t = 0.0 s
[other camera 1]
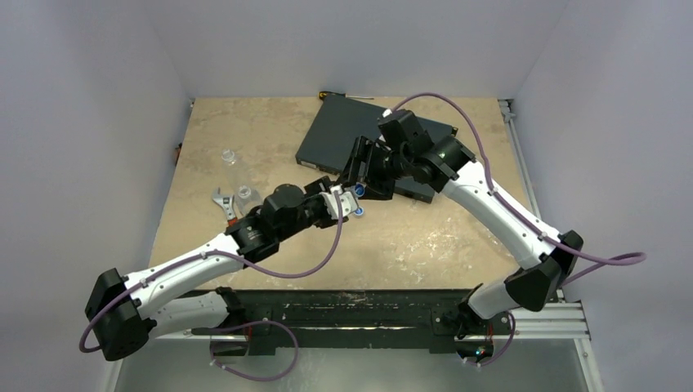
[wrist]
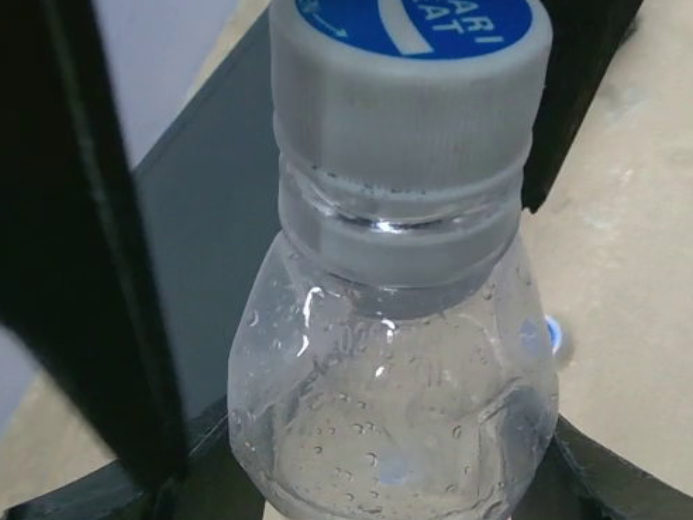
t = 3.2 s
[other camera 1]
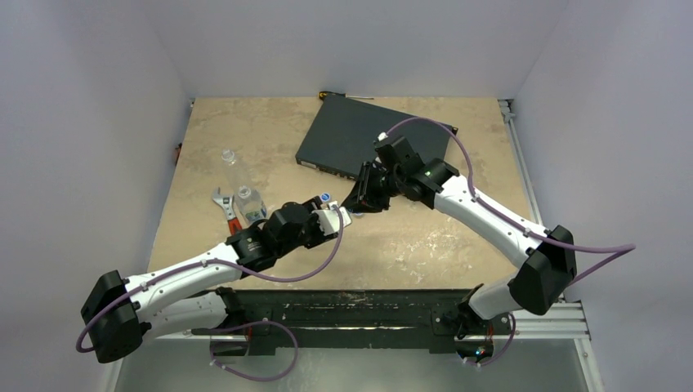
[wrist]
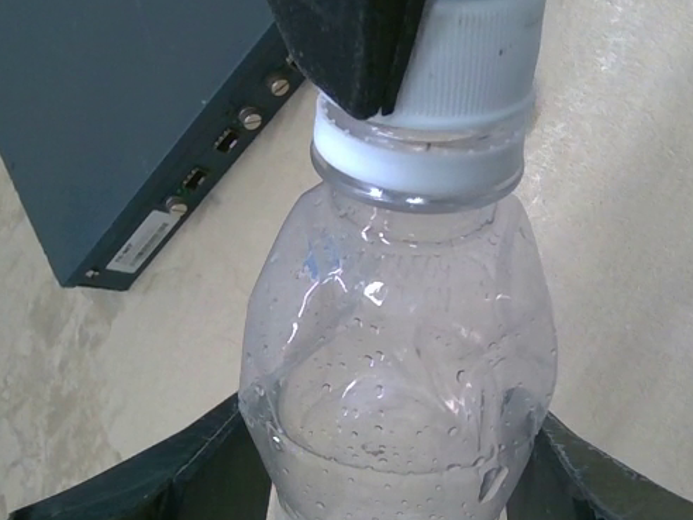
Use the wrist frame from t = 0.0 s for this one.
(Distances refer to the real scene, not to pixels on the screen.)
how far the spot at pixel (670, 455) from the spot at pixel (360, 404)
Between the spot at pixel (670, 455) and the spot at pixel (360, 404), the distance is 26.4 centimetres.
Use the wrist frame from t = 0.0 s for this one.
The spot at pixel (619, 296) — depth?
Seen from the camera, the spot at pixel (619, 296) lies at a depth of 32.8 centimetres.
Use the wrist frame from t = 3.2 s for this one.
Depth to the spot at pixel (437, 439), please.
The spot at pixel (437, 439) is at a depth of 8.8 centimetres.
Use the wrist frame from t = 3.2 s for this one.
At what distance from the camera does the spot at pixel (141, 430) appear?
The z-distance from the camera to the spot at pixel (141, 430) is 38.5 centimetres.
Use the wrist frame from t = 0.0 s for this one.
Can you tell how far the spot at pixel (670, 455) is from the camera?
Seen from the camera, the spot at pixel (670, 455) lies at a depth of 28.3 centimetres.
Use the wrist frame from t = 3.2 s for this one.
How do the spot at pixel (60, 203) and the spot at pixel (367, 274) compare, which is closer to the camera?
Between the spot at pixel (60, 203) and the spot at pixel (367, 274), the one more in the foreground is the spot at pixel (367, 274).
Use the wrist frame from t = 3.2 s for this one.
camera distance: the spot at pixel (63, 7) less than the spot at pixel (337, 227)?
nope
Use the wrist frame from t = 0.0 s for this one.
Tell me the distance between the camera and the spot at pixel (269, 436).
From where the picture was taken, the spot at pixel (269, 436) is about 9.6 centimetres away.
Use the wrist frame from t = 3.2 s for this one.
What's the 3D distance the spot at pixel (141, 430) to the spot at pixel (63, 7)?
The vector from the spot at pixel (141, 430) to the spot at pixel (63, 7) has a length of 26.8 centimetres.
